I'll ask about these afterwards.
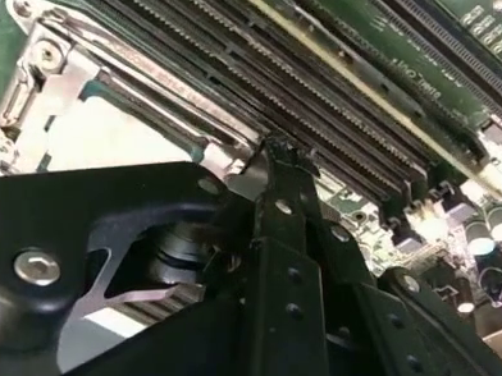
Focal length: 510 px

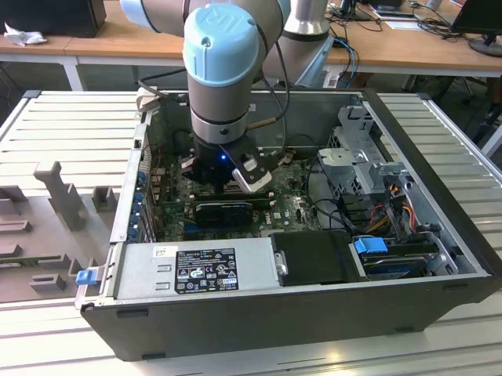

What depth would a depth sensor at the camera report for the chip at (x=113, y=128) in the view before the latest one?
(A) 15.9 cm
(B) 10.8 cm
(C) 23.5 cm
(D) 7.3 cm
A
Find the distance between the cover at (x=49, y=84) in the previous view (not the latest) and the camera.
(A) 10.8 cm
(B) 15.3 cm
B
